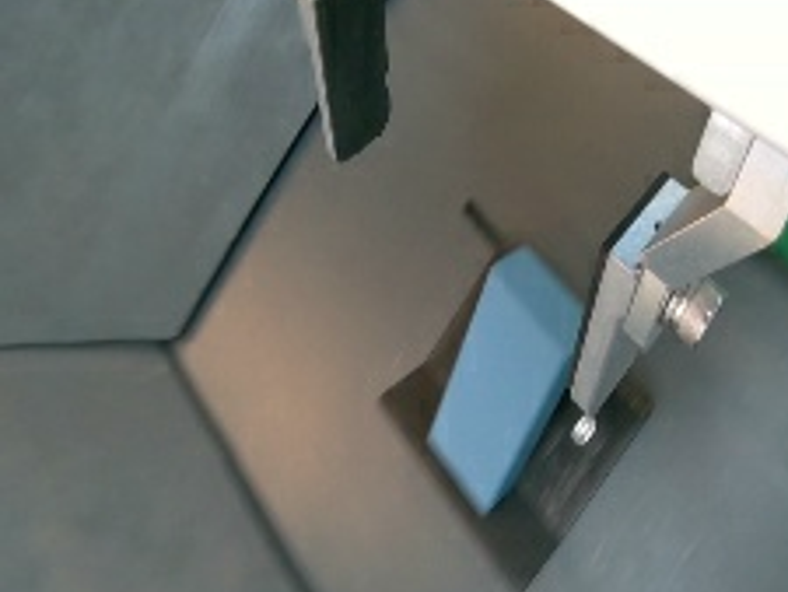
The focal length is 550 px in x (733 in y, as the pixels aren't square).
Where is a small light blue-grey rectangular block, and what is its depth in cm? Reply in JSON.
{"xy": [516, 359], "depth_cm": 26.5}
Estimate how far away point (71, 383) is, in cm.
41.4
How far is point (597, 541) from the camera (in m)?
0.319
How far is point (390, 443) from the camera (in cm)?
37.1
